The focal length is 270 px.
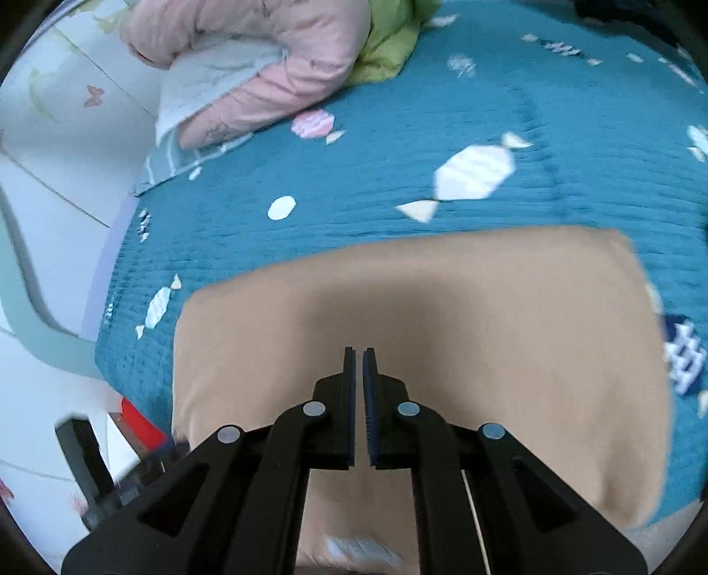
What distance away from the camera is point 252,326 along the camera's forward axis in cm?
20.5

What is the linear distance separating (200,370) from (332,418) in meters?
0.18

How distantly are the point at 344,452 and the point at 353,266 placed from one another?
0.15 meters

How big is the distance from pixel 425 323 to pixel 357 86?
1.401ft

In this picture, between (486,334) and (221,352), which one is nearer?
(486,334)

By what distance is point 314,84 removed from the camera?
329 millimetres

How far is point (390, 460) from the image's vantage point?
0.06m

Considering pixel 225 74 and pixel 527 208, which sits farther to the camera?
pixel 225 74

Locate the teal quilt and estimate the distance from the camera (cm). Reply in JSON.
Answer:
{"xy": [398, 186], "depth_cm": 26.6}

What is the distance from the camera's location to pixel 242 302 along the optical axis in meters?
0.22

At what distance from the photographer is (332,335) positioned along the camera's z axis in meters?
0.18

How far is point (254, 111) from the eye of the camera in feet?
1.24

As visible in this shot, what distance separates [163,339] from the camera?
34.4 centimetres

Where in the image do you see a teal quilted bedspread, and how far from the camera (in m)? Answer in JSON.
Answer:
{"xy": [443, 111], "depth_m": 0.279}

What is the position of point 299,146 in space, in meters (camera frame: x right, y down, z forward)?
(-0.084, -0.216, 0.364)

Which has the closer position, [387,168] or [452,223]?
[452,223]

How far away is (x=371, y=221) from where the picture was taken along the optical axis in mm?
264

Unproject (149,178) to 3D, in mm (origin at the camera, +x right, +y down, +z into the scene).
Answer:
(-599, -320, 569)

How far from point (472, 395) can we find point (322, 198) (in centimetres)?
25.9
